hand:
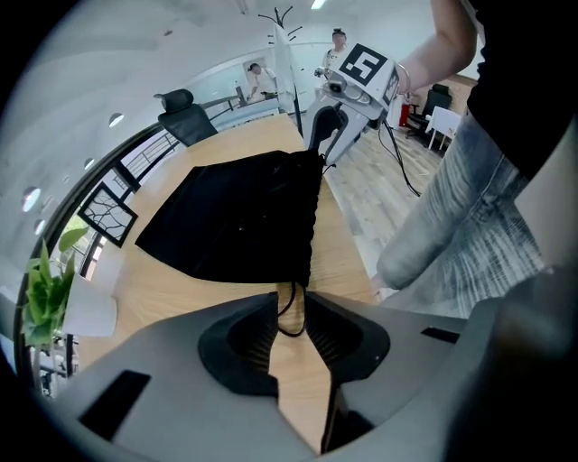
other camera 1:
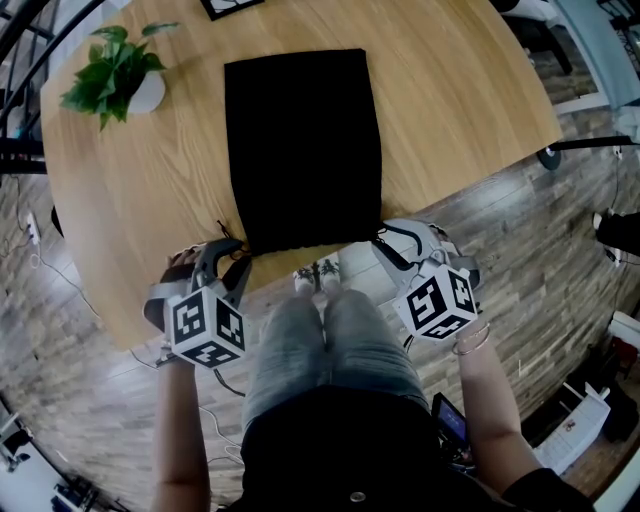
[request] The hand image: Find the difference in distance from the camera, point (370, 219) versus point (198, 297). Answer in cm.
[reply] 95.0
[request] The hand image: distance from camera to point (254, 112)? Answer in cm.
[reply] 104.1
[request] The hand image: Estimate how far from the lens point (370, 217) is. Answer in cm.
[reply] 108.7
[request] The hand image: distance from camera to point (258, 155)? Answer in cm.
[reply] 25.8
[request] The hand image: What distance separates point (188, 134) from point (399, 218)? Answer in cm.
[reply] 173.2
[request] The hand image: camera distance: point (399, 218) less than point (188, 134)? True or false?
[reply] False.
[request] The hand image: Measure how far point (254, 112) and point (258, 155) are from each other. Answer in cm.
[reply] 125.5
